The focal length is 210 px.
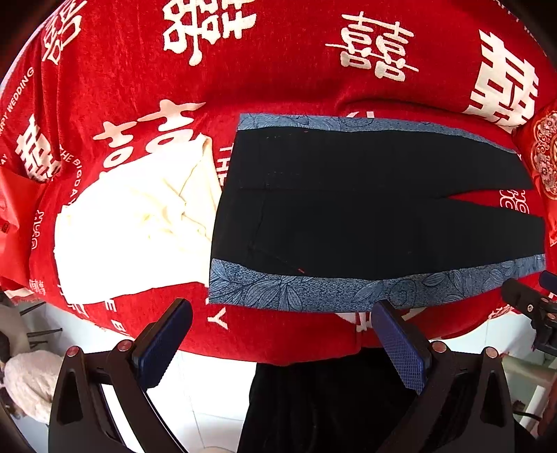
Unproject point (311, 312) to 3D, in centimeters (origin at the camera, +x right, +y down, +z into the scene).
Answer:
(4.7, 11.4, 30.9)

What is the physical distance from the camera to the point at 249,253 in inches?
12.62

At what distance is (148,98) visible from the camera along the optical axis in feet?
1.17

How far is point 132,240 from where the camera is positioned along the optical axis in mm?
362

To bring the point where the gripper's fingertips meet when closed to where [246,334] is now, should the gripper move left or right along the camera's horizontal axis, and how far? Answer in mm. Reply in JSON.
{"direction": "left", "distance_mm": 56}

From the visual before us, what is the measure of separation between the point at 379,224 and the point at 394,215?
0.03 meters

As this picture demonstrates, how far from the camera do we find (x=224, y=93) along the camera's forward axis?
390 mm

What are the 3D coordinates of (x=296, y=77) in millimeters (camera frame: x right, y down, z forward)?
(35, -334, 361)

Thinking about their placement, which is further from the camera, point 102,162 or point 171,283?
point 102,162

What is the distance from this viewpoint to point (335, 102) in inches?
16.64

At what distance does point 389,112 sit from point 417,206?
258 millimetres

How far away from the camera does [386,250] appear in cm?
29.9

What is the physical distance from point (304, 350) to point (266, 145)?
0.37 metres

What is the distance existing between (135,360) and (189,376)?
3.544ft

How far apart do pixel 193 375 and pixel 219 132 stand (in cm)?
103.9

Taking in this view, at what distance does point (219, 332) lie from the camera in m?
0.33

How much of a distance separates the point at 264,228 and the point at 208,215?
10.7 centimetres

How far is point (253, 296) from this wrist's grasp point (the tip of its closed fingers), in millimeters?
189

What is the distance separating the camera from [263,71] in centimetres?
34.3

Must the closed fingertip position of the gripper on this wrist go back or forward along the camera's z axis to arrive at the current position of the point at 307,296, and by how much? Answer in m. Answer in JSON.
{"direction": "forward", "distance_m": 0.173}

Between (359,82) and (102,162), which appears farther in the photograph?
(102,162)

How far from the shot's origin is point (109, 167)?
0.46 metres

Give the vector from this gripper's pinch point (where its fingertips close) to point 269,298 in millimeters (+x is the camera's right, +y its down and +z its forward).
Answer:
(-16, 55, 176)

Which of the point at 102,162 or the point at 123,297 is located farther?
the point at 102,162

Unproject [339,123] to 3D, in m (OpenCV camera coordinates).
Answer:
(0.122, -0.234, 0.391)
